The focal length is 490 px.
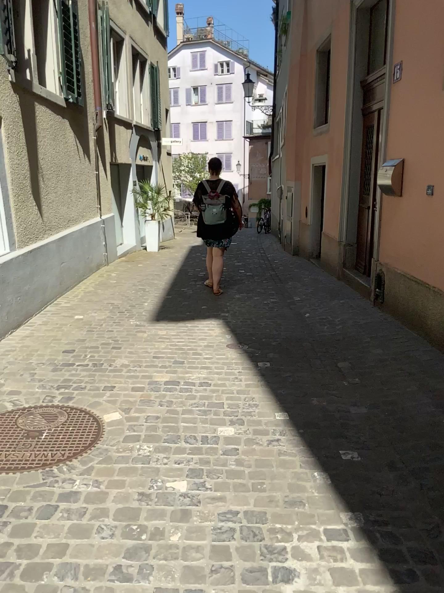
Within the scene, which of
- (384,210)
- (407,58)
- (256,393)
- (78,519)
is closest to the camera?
(78,519)

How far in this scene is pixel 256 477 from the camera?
7.32 ft

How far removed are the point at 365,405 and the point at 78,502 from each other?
174 cm

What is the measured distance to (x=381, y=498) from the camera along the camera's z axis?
2.10 metres

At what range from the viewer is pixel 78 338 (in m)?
4.11

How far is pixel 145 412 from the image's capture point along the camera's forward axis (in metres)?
2.84

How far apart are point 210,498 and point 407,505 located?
82cm

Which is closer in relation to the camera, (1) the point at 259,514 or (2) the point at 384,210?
(1) the point at 259,514

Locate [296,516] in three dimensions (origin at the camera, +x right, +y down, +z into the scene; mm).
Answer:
(292, 885, 1970)

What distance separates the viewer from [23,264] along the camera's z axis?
4.38 metres

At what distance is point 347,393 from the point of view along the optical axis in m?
3.14

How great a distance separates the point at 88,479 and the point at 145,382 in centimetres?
113

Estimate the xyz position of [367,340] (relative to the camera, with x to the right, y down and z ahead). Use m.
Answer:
(1.21, 0.38, 4.14)

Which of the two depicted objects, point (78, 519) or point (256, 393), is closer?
point (78, 519)

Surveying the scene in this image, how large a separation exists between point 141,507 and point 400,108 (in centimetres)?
404

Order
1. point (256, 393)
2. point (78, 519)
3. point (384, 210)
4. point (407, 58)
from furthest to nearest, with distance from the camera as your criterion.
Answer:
point (384, 210), point (407, 58), point (256, 393), point (78, 519)

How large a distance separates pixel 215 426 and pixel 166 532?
2.85ft

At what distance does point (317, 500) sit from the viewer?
2.08m

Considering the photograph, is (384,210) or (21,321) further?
(384,210)

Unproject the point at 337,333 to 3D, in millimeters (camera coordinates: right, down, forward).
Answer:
(1021, 345, 4387)

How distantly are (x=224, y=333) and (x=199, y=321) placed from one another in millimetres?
420

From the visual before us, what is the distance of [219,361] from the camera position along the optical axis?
146 inches

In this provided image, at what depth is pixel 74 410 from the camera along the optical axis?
9.35 feet
